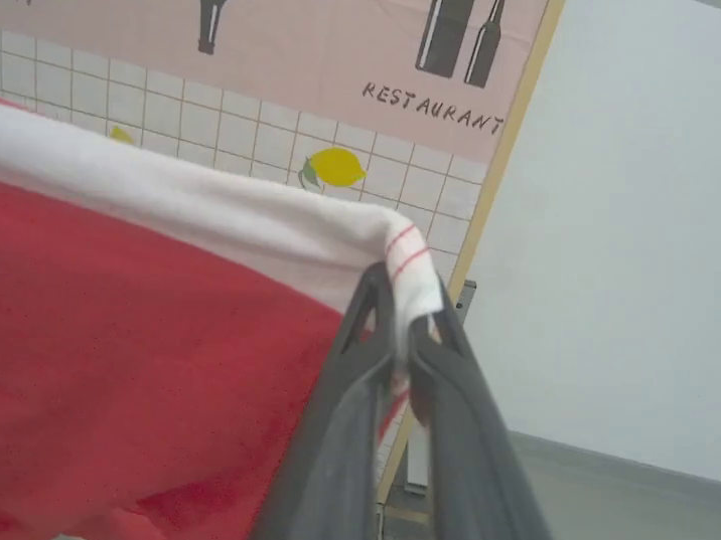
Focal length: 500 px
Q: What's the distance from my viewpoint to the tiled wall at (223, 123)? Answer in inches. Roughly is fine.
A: 25
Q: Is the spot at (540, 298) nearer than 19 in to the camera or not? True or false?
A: false
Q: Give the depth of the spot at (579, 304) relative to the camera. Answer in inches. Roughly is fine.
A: 33
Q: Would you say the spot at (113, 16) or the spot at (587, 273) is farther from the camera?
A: spot at (587, 273)
